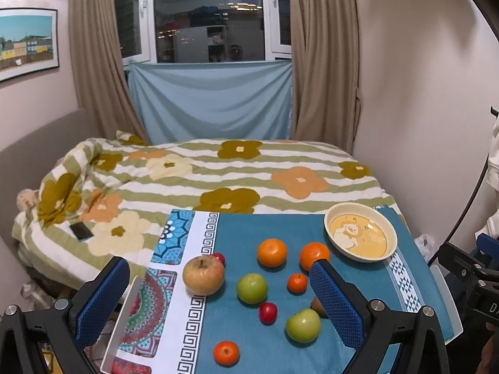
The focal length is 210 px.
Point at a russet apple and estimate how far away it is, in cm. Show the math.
Pixel: (203, 272)
Edges: (182, 275), (224, 275)
Apparent size = 224 − 182 = 42 px
True size ≈ 7.0 cm
Depth = focal length × true size ÷ apparent size = 210 × 7.0 ÷ 42 = 35.0 cm
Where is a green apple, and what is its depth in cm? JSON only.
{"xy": [304, 325], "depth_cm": 25.0}
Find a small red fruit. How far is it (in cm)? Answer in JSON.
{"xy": [269, 310], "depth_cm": 29.8}
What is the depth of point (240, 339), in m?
0.280
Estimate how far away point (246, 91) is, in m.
1.513
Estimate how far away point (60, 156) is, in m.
1.135
